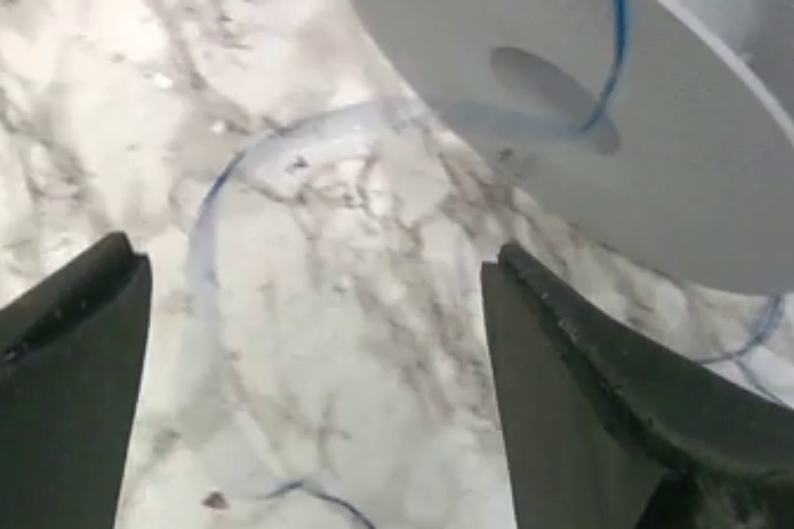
Should a planner that only sees the left half of the picture be able to grasp the perforated disc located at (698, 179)?
No.
Answer false or true: in the wrist camera view, the gripper is to the right of the spool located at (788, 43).
False.
Which side of the image has the perforated disc in it, left or right?
Right.
If the picture were mirrored top-to-bottom, would the spool then sit nearer the bottom edge than the perforated disc?
Yes.
Starting from the centre of the picture, which direction leads toward the spool, right or left?
Right.
Suppose the image is mirrored top-to-bottom; is the spool then positioned lower in it than the perforated disc?
Yes.
